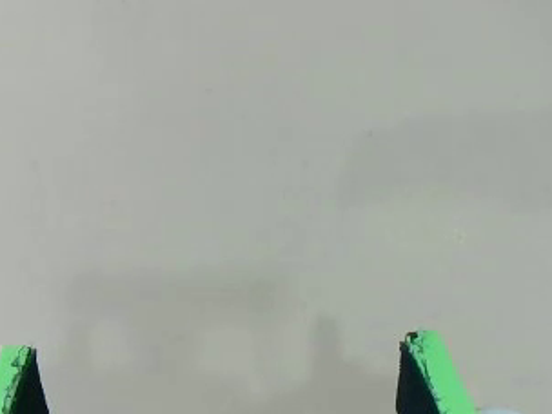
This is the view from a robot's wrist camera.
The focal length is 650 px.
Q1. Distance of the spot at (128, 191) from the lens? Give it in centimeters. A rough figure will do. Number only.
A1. 26

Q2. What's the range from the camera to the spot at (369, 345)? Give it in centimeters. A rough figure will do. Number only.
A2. 25

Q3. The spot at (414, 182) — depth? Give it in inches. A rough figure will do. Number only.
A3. 10

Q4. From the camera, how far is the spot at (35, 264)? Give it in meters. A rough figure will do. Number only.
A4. 0.26

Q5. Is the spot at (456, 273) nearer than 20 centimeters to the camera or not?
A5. no

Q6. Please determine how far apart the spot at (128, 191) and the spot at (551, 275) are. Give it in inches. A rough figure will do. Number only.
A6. 7

